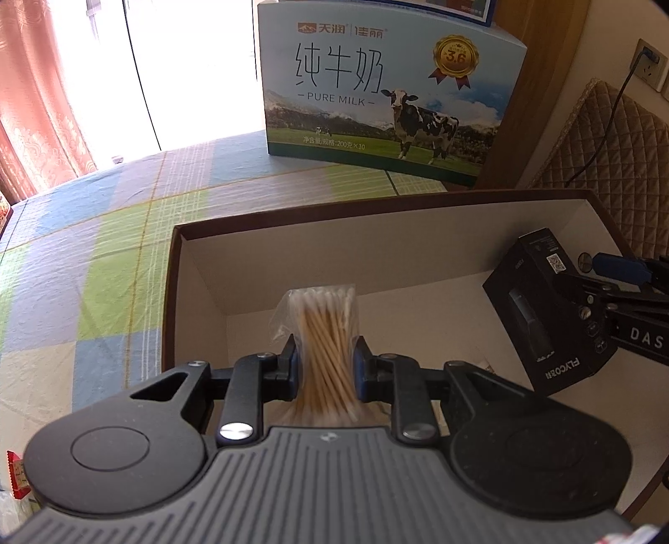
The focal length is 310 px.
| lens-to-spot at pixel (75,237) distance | 12.1 inches. |
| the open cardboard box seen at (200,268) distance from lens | 7.6 inches. |
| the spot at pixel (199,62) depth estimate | 43.7 inches. |
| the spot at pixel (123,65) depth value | 36.6 inches. |
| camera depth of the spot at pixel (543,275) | 8.0 inches. |
